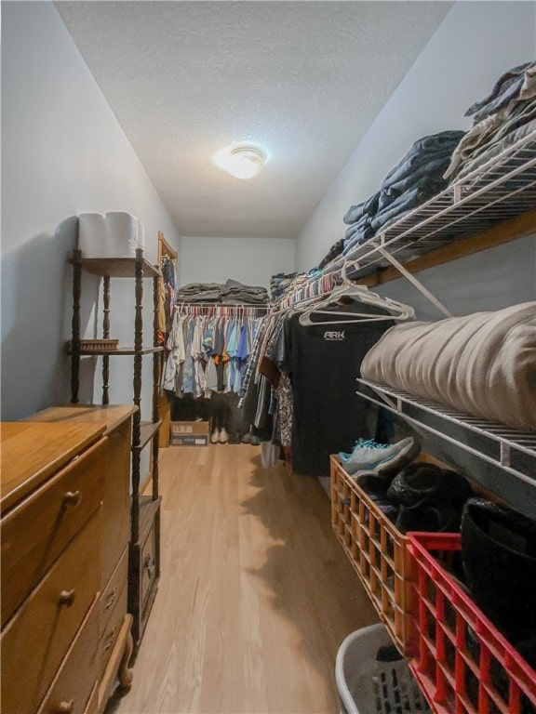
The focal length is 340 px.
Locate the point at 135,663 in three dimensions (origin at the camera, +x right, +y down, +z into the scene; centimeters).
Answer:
(-48, 111, 123)

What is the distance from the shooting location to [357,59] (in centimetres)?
148

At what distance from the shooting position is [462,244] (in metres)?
1.13

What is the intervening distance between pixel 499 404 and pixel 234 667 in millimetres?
1301

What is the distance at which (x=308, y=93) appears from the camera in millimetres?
1679

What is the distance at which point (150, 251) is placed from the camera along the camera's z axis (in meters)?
2.70

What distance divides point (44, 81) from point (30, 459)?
1.35 meters

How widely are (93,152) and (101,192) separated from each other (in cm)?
18

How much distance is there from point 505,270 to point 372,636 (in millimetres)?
1199

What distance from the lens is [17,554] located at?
48cm

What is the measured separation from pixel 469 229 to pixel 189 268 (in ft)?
11.9

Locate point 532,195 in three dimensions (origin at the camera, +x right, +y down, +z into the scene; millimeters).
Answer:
(642, -391, 823)

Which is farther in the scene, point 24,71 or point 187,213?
point 187,213

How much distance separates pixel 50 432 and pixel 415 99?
1872 mm

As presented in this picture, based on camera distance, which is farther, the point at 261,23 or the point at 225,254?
the point at 225,254

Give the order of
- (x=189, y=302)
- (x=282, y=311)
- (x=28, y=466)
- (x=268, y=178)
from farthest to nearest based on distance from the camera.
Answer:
(x=189, y=302) > (x=268, y=178) > (x=282, y=311) > (x=28, y=466)

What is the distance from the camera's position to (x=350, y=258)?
1559mm

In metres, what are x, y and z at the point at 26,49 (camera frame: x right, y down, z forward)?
(-0.77, -0.99, 1.09)

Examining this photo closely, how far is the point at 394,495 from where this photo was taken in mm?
1008

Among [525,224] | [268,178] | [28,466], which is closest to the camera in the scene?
[28,466]

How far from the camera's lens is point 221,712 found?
1.07m

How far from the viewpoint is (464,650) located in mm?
624
